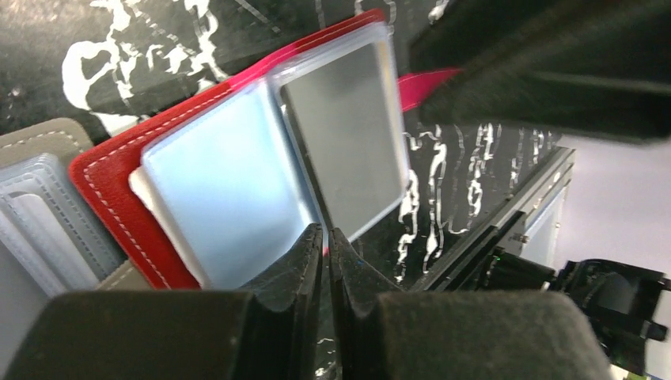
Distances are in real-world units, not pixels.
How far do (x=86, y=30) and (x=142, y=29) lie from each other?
0.62 inches

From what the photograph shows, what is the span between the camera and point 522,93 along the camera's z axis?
0.112 meters

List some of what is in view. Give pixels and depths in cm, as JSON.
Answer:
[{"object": "card holder", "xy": [119, 206], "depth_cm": 9.6}]

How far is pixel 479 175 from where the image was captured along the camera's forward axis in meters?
0.324

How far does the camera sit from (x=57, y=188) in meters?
0.092

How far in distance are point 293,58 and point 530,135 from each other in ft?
1.169

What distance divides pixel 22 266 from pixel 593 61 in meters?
0.168

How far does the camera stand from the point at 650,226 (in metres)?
0.502

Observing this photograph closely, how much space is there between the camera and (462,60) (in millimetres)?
137

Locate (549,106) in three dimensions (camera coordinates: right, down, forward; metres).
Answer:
(0.076, -0.030, 0.118)

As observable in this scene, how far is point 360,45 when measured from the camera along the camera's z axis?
0.148m

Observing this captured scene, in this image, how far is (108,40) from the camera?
106 millimetres

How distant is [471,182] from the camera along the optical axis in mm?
314

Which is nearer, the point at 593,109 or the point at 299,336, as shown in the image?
the point at 299,336

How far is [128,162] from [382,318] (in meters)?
0.090

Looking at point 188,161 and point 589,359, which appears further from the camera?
point 188,161

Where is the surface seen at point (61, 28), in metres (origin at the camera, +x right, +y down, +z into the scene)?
(-0.077, -0.048, 0.098)

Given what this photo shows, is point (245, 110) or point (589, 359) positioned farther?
point (245, 110)
